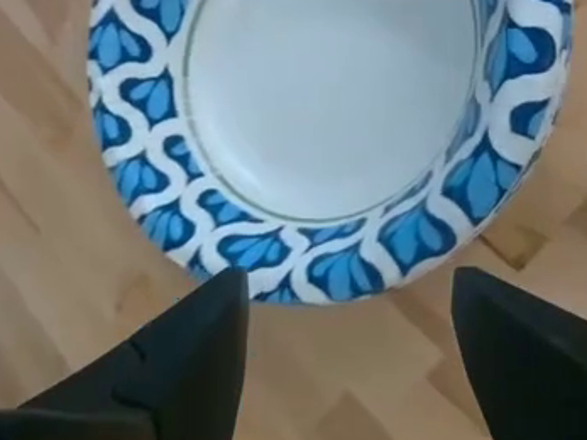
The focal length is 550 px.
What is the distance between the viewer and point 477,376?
96 millimetres

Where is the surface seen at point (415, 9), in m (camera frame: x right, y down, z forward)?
(0.044, -0.076, 0.195)

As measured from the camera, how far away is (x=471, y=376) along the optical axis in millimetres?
100

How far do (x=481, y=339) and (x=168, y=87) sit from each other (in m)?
0.184

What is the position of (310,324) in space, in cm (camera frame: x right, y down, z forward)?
(0.8, 4.6, 24.8)

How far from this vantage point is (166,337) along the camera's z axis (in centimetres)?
7.4

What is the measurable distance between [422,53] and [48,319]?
277 mm

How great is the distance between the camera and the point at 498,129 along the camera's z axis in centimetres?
14.2

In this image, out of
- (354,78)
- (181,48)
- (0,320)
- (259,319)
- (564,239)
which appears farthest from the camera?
(0,320)

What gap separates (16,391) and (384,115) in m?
0.309

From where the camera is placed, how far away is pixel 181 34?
0.772ft

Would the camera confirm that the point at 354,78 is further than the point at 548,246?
Yes

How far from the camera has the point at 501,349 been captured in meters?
0.087

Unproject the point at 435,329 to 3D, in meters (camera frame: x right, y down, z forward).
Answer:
(0.056, 0.043, 0.218)

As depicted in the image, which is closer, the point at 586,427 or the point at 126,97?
the point at 586,427

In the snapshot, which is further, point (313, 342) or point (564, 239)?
point (313, 342)

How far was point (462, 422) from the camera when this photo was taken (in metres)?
0.214

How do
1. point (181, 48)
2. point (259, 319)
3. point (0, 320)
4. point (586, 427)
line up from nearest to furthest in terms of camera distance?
point (586, 427) < point (181, 48) < point (259, 319) < point (0, 320)

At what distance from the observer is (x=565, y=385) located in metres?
0.071

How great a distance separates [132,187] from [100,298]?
0.122 metres

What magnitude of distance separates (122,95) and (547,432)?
204 millimetres

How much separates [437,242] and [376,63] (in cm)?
8.7

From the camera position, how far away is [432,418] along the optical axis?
0.220 meters
